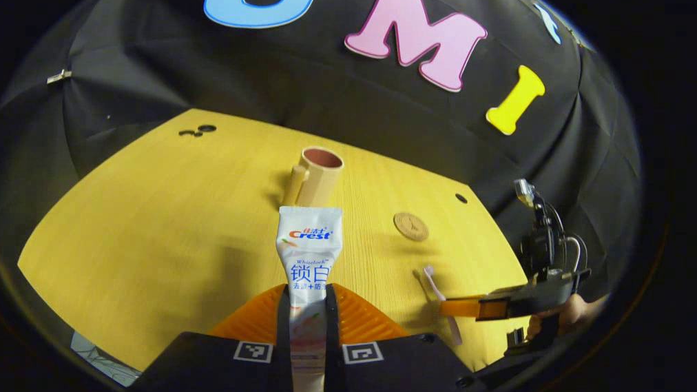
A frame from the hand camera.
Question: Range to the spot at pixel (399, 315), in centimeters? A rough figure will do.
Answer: About 28cm

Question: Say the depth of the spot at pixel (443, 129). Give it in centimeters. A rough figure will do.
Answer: About 62cm

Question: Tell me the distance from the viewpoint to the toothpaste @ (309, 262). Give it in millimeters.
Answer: About 134mm

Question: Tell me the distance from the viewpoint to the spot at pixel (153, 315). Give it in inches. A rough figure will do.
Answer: About 5in

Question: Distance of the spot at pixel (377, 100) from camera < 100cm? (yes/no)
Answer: Yes

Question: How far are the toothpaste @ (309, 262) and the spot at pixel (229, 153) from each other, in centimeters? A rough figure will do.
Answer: About 41cm

